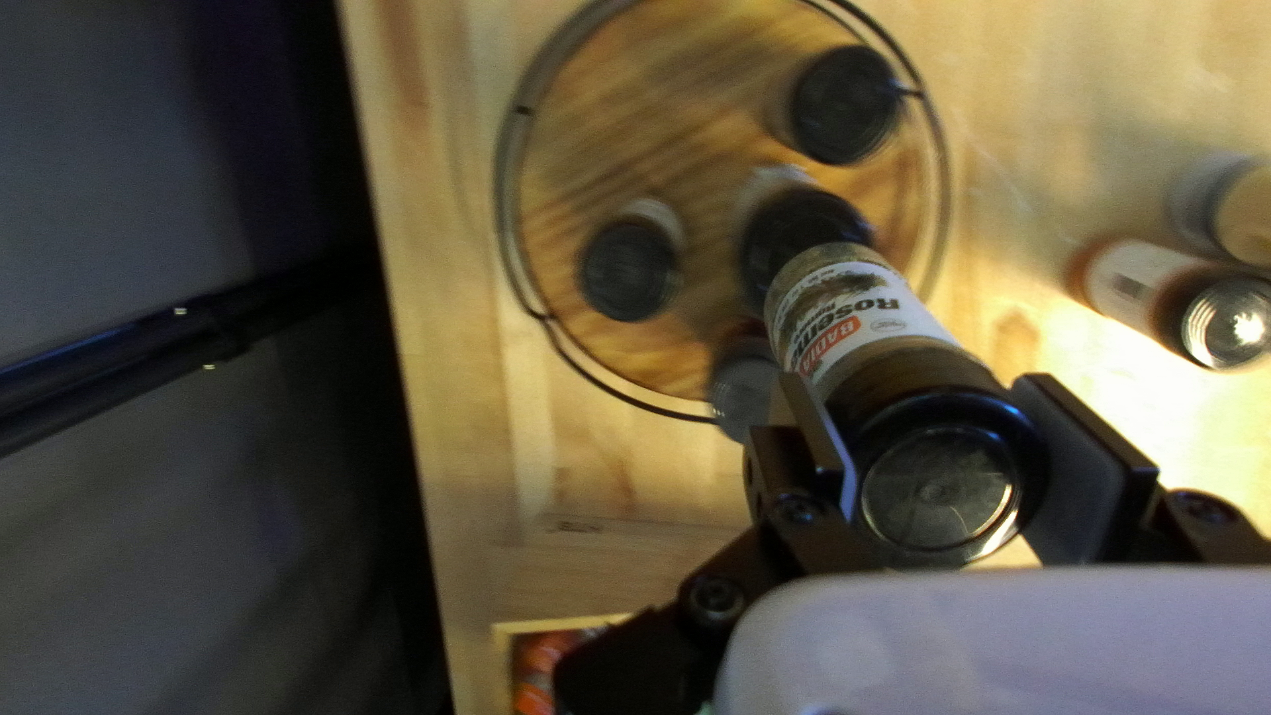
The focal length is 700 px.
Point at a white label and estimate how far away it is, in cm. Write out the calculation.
Pixel: (854, 306)
Edges: (778, 339), (916, 297)
Apparent size = sqrt((916 - 778)^2 + (339 - 297)^2) = 144 px
Actual size: about 4.0 cm
Depth = focal length * actual size / apparent size = 700 * 4.0 / 144 = 19.4 cm
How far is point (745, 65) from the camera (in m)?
0.36
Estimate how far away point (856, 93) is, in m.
0.27
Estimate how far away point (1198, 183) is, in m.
0.37
